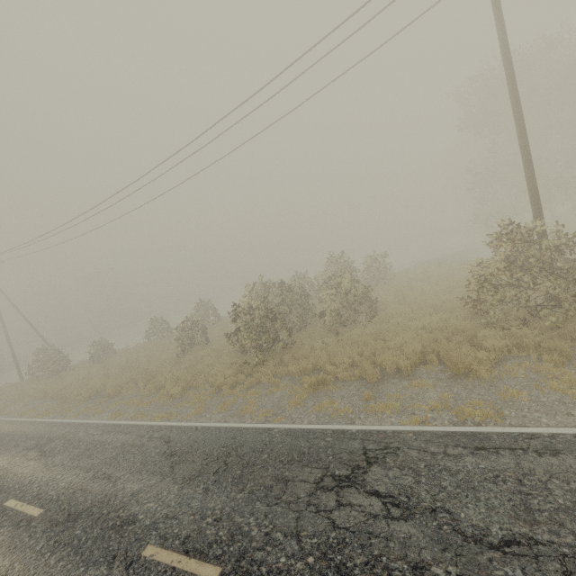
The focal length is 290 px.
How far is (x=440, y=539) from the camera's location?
13.0 ft

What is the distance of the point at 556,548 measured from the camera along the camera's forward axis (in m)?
3.50

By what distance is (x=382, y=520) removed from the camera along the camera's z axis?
4.45 m

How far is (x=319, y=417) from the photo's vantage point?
8.06m

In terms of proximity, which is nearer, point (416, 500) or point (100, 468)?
point (416, 500)

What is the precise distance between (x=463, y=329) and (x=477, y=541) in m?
7.91

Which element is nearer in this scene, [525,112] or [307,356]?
[307,356]

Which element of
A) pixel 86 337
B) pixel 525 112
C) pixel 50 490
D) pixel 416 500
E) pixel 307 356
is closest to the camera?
pixel 416 500

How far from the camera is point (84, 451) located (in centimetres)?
971

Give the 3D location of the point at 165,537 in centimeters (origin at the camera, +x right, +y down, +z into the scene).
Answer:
(-226, 460, 530)

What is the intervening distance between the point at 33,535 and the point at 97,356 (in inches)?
889

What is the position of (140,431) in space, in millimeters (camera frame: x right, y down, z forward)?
(-5129, 5004, 10039)

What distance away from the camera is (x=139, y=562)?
495 cm

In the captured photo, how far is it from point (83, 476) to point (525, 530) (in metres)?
10.2

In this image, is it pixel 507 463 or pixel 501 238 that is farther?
pixel 501 238

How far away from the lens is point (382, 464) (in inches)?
219

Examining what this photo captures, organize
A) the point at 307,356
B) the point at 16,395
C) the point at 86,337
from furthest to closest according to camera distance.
the point at 86,337 → the point at 16,395 → the point at 307,356

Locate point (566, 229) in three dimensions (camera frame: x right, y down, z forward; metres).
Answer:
(21.88, -4.56, 22.62)

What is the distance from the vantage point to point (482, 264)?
1000cm
